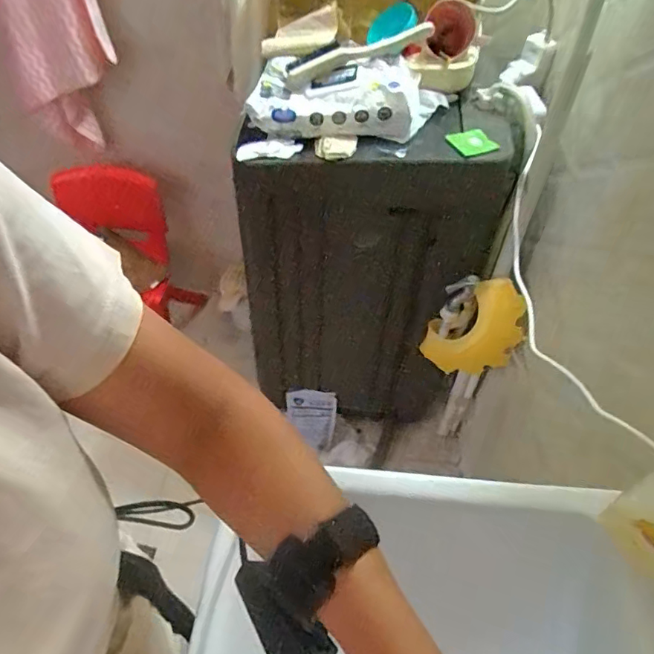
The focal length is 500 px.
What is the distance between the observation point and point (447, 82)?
2.951ft

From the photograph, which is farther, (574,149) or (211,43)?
(211,43)

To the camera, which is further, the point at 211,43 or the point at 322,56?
the point at 211,43

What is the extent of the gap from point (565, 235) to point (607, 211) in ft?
0.453

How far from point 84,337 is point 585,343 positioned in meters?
0.702

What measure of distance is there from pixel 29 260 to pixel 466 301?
0.850 meters

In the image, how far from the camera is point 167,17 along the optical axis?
3.662ft

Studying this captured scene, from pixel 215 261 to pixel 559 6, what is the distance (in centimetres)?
104.2

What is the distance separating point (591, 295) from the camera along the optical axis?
72.7cm

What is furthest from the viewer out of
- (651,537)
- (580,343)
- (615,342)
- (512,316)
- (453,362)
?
(453,362)

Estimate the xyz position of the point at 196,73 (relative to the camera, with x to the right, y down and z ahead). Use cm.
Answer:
(-30.7, -59.5, 118.7)

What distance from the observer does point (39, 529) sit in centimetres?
20.4

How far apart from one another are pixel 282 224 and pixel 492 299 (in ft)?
1.413

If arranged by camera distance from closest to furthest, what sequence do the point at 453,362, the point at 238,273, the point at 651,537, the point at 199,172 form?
the point at 651,537 → the point at 453,362 → the point at 199,172 → the point at 238,273

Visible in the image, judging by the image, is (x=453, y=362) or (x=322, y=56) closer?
(x=322, y=56)

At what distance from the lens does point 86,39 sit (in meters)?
1.073

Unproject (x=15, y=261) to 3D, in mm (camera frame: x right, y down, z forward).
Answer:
(-128, -27, 207)

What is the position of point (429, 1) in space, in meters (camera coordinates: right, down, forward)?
(0.178, -0.569, 0.880)

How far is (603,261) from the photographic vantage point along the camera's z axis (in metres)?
0.700

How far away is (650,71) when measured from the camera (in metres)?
0.624

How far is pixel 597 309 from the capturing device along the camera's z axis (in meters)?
0.710

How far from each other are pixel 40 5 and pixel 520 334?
3.833 feet

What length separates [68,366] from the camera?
230mm
